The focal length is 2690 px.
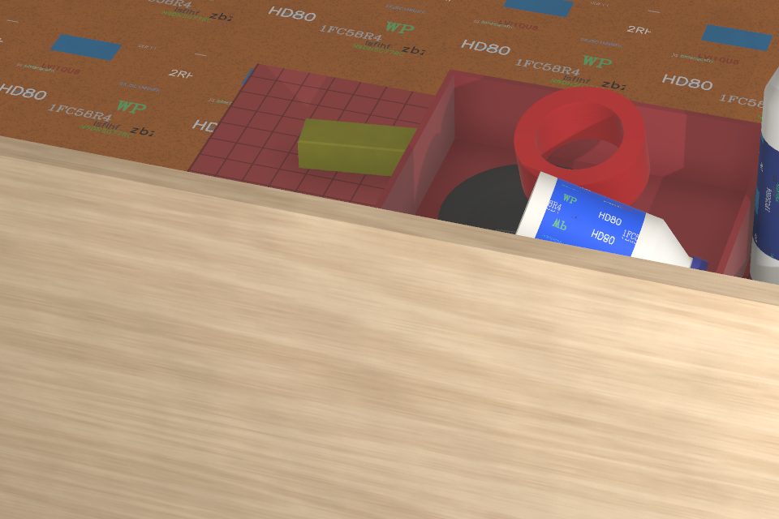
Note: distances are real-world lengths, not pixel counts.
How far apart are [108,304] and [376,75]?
2.36m

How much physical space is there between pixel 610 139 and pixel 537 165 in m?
0.09

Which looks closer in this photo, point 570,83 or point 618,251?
point 618,251

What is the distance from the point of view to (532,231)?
220.4 centimetres

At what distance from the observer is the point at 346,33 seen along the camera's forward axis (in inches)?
167.73

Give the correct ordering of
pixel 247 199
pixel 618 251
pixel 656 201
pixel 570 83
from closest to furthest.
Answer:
pixel 247 199 < pixel 618 251 < pixel 656 201 < pixel 570 83

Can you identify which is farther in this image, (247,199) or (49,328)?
(49,328)

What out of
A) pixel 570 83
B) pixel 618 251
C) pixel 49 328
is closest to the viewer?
pixel 49 328

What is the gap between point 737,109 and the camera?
4080 mm

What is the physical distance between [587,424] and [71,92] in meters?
2.50

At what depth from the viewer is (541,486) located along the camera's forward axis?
1.81 meters

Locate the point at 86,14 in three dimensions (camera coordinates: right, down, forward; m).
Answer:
(-0.486, -0.394, 4.320)

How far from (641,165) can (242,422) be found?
1.800 ft

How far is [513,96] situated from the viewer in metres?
2.41

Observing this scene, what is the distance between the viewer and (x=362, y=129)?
7.961 ft

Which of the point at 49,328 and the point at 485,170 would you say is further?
the point at 485,170

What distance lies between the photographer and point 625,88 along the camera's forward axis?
13.540 feet

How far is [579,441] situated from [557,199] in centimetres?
46.4

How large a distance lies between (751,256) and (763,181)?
98mm

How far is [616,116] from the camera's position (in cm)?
229.1

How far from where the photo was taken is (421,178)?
237.3 cm

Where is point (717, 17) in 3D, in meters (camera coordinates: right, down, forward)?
(0.521, -0.384, 4.273)

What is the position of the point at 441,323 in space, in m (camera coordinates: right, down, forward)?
(0.033, 0.042, 1.748)
